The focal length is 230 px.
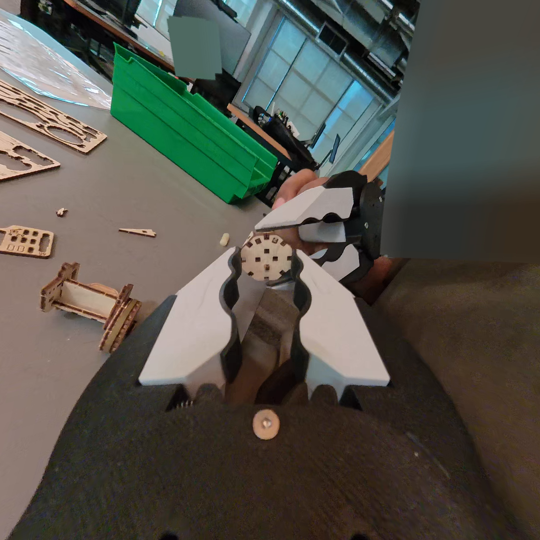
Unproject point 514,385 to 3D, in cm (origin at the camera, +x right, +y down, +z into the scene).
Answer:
(12.6, 6.0, 11.7)

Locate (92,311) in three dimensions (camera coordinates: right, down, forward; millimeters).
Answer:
(-109, 25, 139)

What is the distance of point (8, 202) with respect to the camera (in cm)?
17.5

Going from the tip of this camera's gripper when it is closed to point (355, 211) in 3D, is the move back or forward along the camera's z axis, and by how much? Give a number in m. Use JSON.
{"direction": "forward", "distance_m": 0.048}

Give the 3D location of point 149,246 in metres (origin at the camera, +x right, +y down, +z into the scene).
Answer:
(-0.123, -0.024, 0.233)

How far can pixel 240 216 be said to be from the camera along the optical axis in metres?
0.429

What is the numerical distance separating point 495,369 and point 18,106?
508 millimetres

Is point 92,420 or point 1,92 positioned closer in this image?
point 92,420

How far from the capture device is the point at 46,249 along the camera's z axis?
0.163 metres

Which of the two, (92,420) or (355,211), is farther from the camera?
(355,211)

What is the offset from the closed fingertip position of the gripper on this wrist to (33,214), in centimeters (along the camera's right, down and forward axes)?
(-18.9, -3.0, 2.8)

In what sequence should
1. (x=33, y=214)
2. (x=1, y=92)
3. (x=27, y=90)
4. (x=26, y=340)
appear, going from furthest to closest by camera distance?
(x=27, y=90) → (x=1, y=92) → (x=33, y=214) → (x=26, y=340)

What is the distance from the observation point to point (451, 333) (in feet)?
0.534

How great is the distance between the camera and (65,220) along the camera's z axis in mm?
194

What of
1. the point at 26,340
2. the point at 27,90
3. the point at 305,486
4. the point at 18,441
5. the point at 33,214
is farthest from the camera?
the point at 27,90

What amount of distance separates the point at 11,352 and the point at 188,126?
0.390 m

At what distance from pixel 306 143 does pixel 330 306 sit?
2.366 meters

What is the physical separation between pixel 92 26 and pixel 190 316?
2.716 m

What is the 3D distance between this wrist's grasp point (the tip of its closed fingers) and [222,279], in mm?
58

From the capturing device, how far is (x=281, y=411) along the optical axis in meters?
0.052

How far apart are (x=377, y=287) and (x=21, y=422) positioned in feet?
1.159

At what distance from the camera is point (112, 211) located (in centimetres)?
23.6

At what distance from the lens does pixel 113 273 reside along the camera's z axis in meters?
0.186

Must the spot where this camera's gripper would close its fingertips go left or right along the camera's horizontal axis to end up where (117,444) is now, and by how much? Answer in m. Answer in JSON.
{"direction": "left", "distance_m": 0.034}

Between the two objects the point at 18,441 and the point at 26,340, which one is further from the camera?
the point at 26,340

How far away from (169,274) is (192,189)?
224mm

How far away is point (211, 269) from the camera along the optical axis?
0.109m
